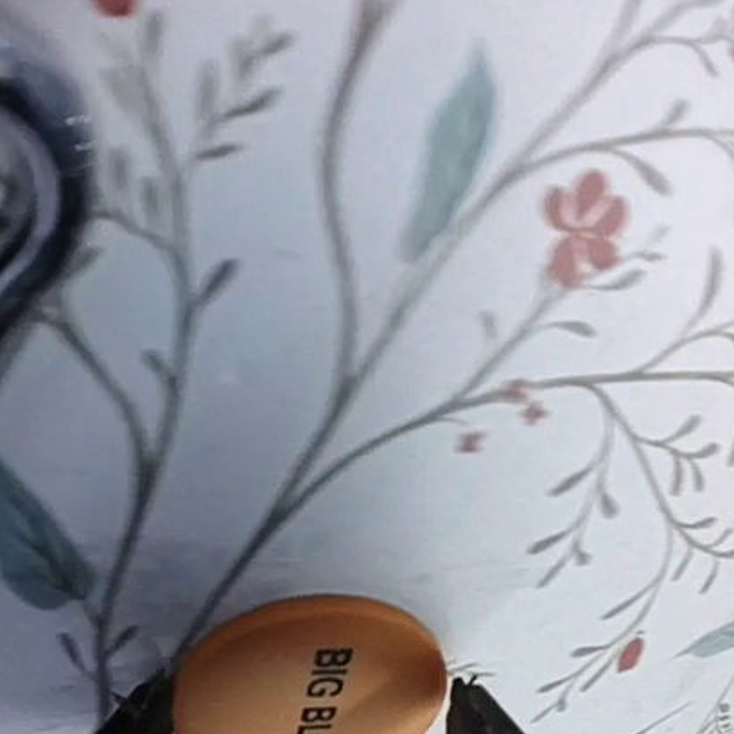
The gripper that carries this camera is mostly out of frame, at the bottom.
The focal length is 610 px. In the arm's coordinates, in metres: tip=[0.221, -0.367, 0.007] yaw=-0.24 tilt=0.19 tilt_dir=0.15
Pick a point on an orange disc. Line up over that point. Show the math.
Orange disc: pixel (307, 691)
Where the gripper would land: (310, 714)
Gap right in the picture ≈ -0.001 m
Gap up in the picture ≈ 0.005 m
Picture right, in the arm's axes = (cos(yaw), sin(yaw)) = (cos(-0.24), sin(-0.24)) = (0.971, -0.238)
Picture up, in the arm's axes = (-sin(yaw), cos(yaw)) = (0.238, 0.971)
Move = gap right * picture right + gap up * picture up = -0.001 * (0.971, -0.238) + 0.005 * (0.238, 0.971) = (0.000, 0.005) m
Goal = tip + move = (0.221, -0.367) + (0.000, 0.005) = (0.221, -0.362) m
Length of the move = sqrt(0.000^2 + 0.005^2) = 0.005 m
Lined up already (within 0.02 m)? 0.005 < 0.02, so yes
